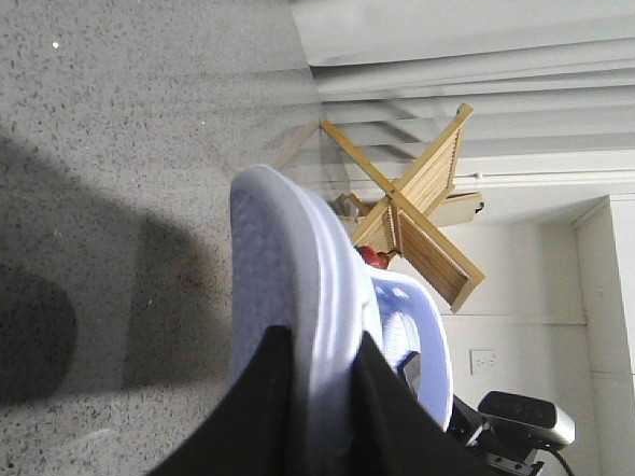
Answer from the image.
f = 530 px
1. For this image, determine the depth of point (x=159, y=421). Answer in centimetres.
Around 34.2cm.
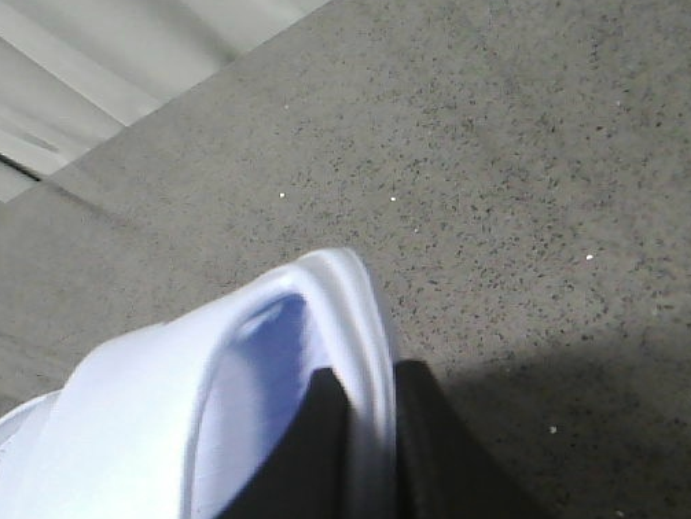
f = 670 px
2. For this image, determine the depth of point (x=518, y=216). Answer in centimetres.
Around 36.5cm.
